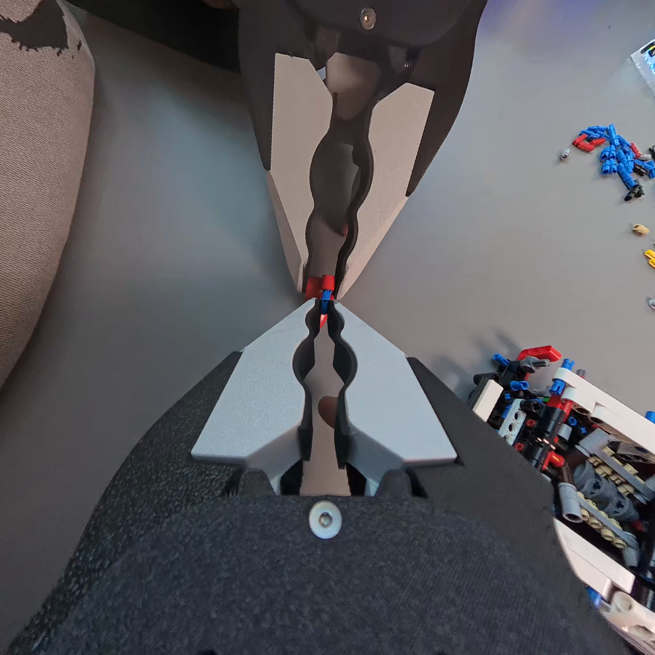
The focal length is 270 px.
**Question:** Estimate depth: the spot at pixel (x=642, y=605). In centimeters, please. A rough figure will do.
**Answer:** 12 centimeters.

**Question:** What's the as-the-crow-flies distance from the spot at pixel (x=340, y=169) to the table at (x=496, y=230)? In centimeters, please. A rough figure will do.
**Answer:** 13 centimeters.

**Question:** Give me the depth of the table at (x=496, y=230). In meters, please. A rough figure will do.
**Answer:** 0.21 meters.

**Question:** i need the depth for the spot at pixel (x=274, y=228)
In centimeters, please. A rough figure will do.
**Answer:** 18 centimeters.

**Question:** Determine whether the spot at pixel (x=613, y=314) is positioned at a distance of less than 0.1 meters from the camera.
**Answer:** No.

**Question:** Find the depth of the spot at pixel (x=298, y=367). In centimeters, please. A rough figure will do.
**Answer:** 9 centimeters.

